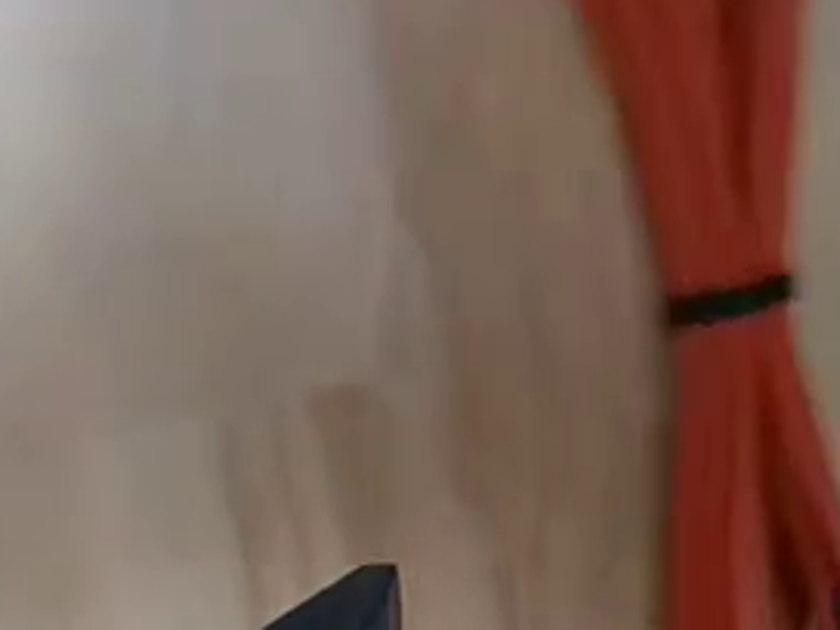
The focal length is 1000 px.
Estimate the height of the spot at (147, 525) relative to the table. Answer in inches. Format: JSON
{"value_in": 0.0}
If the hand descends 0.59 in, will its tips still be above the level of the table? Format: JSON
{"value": true}
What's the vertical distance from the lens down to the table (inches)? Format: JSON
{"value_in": 5.2}
